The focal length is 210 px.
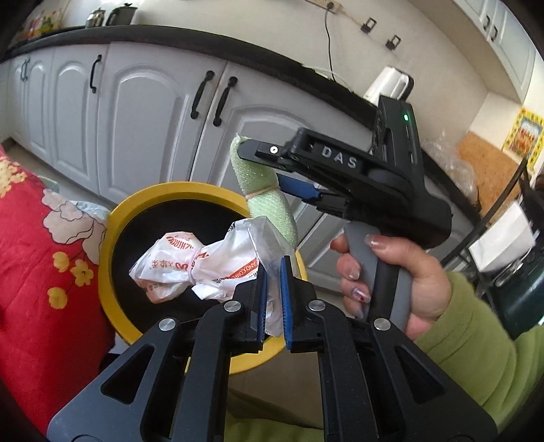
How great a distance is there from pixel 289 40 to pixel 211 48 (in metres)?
0.61

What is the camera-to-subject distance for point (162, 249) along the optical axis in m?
0.16

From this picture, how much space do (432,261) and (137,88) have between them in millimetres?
670

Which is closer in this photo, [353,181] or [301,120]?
[353,181]

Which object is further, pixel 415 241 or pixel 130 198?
pixel 130 198

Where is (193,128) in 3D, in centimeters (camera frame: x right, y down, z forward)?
(-19.8, -22.3, 47.3)

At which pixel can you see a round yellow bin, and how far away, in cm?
[112, 231], 19.5 cm

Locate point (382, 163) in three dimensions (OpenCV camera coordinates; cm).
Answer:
(6.6, -3.2, 11.0)

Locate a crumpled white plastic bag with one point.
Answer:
(184, 265)

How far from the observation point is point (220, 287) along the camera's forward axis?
0.12 m

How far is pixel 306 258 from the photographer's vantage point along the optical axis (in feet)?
2.39

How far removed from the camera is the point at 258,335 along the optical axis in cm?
6.7

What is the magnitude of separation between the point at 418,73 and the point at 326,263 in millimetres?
1084

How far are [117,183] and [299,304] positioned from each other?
2.580 ft

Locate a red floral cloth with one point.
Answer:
(37,258)

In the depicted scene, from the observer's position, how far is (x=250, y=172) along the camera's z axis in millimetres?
180

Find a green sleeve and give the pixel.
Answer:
(476, 333)

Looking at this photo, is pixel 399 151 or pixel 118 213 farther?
pixel 118 213

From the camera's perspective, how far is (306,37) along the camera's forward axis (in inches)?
26.76

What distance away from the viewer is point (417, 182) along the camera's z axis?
114 millimetres

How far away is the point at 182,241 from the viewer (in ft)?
0.51
